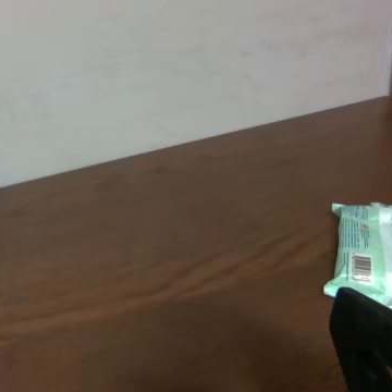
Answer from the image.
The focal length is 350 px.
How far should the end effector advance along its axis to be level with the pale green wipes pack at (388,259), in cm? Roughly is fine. 17
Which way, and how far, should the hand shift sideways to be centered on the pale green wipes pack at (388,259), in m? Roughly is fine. right: 0.20
